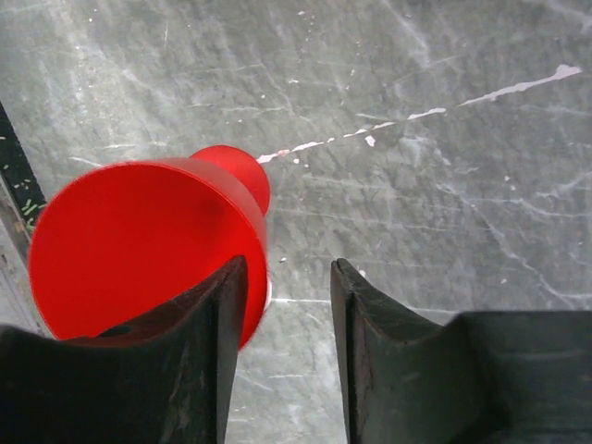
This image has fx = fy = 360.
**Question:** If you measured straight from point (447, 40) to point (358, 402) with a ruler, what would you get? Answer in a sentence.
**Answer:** The 3D distance between point (447, 40) and point (358, 402) comes to 27.4 centimetres.

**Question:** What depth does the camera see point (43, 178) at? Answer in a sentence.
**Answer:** The z-distance from the camera to point (43, 178) is 27.3 centimetres.

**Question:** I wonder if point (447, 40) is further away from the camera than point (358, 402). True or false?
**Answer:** true

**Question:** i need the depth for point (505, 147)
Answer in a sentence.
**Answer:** Point (505, 147) has a depth from the camera of 29.4 centimetres.

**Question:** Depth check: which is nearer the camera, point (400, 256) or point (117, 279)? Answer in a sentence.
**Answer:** Of point (400, 256) and point (117, 279), the one in front from the camera's view is point (117, 279).

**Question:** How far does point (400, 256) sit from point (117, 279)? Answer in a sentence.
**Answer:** The Euclidean distance from point (117, 279) to point (400, 256) measures 22.3 centimetres.

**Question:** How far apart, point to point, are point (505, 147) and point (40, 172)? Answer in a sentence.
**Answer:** A string stretched from point (505, 147) to point (40, 172) would measure 36.5 centimetres.

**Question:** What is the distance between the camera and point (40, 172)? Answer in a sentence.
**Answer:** Seen from the camera, point (40, 172) lies at a depth of 27.2 centimetres.

